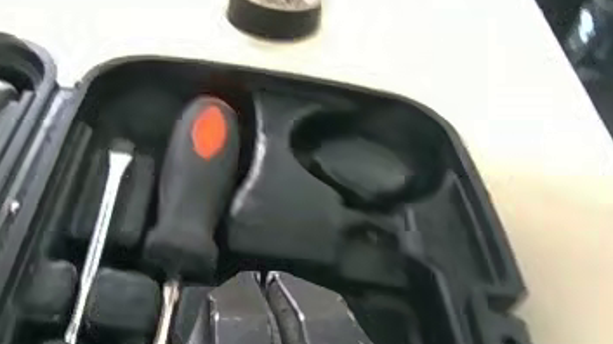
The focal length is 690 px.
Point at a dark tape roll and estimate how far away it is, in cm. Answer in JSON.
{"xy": [276, 2], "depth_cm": 36.0}
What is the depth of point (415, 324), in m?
0.204
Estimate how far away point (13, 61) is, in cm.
26.3
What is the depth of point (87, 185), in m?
0.222
